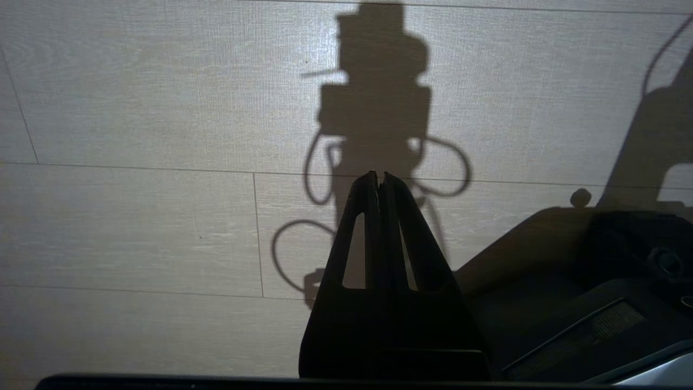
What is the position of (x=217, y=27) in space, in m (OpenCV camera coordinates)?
(-0.144, -0.192, 0.389)

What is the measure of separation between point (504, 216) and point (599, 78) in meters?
0.192

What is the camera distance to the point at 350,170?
44.6 cm

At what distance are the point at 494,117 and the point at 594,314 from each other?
0.766 ft

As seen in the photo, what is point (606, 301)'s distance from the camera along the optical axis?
0.963ft

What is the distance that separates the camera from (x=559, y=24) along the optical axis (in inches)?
14.83

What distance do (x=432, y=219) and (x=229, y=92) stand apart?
30.0 centimetres

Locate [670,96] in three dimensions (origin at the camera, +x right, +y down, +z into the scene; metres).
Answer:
(0.374, -0.120, 0.401)

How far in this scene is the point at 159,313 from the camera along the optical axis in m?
0.546

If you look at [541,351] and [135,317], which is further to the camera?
[135,317]

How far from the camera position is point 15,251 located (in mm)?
514

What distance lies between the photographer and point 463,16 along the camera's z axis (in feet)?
1.236

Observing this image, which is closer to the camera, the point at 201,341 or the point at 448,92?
the point at 448,92

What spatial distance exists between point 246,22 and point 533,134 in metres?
0.359

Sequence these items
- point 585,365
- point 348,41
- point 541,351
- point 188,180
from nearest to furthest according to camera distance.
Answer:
point 585,365
point 541,351
point 348,41
point 188,180

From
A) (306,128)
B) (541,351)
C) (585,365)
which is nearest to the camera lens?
(585,365)

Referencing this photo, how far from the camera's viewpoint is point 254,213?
1.547 ft

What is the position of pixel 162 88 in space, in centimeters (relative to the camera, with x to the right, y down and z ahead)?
(-22.0, -13.3, 41.5)

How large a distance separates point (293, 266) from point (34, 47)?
0.407m

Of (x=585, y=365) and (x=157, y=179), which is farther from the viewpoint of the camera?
(x=157, y=179)

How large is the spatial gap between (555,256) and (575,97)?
0.213 m

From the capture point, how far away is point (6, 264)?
20.62 inches

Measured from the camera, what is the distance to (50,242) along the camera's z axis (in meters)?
0.506
